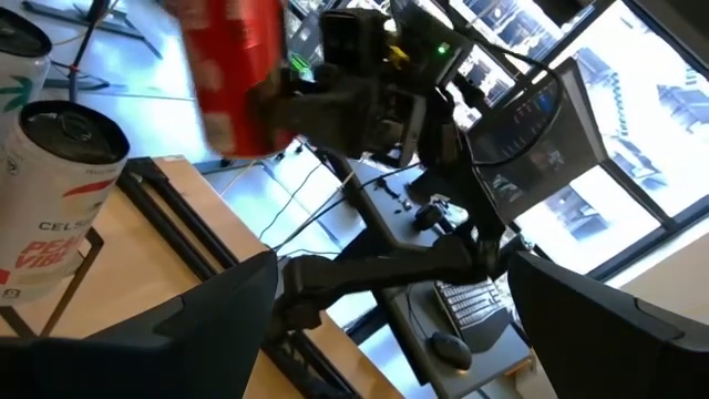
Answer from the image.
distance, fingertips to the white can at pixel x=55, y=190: 8 in
